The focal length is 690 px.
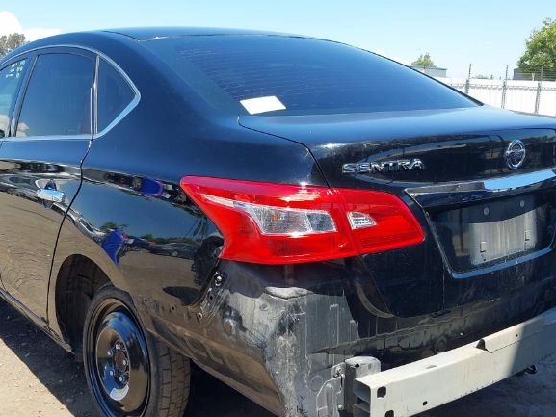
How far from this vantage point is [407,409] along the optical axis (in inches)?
87.4

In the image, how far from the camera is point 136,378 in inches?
113

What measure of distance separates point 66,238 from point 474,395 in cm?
218

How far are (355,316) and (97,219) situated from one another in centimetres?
118

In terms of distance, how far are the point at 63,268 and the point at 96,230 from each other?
0.50 m

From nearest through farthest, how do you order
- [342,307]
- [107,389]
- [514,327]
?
1. [342,307]
2. [514,327]
3. [107,389]

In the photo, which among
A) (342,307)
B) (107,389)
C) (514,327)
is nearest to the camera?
(342,307)

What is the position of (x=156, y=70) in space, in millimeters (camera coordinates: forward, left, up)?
(2808, 496, 562)

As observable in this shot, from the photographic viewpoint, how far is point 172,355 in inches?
106

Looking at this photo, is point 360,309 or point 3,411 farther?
point 3,411

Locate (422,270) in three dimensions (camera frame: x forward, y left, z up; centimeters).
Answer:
(228, -48, -20)

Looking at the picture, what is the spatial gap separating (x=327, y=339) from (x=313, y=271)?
0.22 metres

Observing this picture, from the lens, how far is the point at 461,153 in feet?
7.83

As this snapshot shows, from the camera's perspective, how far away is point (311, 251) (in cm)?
209

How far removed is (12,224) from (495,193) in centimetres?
244

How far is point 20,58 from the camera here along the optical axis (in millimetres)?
3926

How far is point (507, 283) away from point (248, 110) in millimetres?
1165

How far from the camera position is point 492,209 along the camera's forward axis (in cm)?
250

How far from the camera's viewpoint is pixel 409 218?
223cm

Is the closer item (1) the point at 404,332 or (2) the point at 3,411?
(1) the point at 404,332

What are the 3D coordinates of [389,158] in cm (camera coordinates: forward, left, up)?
(224, -36, 16)

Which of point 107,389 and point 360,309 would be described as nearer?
point 360,309

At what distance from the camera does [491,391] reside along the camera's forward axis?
142 inches
